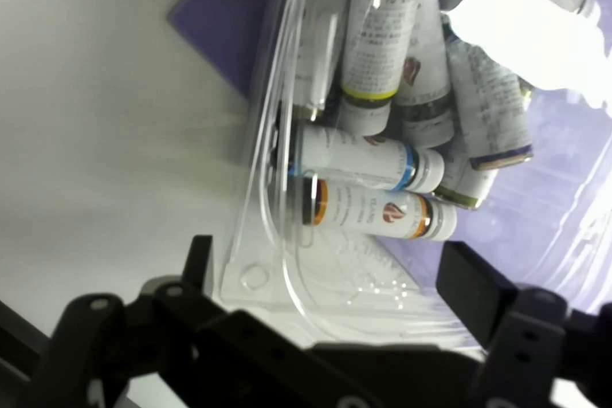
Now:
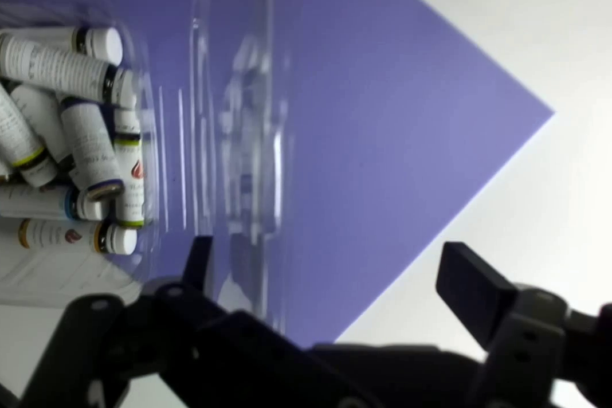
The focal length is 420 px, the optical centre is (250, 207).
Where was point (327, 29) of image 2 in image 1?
out of view
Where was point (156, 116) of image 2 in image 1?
hidden
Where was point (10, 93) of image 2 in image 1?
out of view
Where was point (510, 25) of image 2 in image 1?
out of view
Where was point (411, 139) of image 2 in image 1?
out of view
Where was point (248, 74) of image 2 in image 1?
out of view
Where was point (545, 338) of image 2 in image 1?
on the gripper
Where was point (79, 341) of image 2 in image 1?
on the gripper
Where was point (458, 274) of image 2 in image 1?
on the gripper
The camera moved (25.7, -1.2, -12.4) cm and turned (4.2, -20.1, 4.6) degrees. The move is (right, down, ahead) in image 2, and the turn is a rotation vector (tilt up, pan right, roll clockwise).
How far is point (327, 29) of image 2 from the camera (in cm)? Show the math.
In image 1: out of view, so can't triangulate
Depth ≈ 25.4 cm
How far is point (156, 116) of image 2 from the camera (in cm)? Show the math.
In image 1: hidden, so can't triangulate
Depth ≈ 28.4 cm
